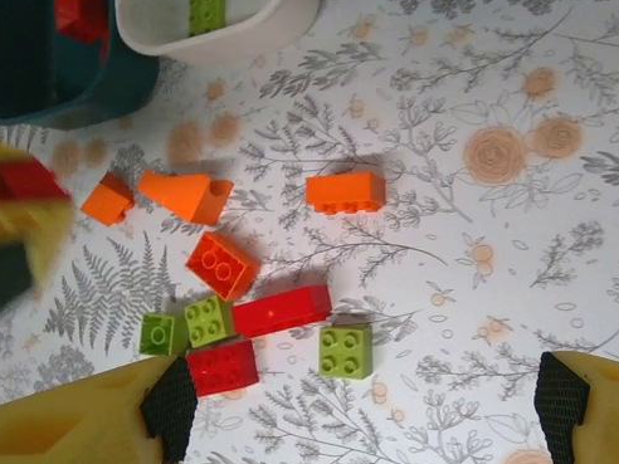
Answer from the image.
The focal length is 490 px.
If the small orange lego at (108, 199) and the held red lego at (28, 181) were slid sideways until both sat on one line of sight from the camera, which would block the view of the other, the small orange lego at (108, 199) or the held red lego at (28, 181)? The held red lego.
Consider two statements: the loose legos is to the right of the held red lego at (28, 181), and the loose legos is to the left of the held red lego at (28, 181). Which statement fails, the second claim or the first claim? The second claim.
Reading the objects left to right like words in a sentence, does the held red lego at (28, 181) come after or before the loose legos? Before.
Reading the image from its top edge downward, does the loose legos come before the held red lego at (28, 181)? No.
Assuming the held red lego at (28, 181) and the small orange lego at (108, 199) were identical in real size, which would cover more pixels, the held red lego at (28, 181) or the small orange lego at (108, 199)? The held red lego.
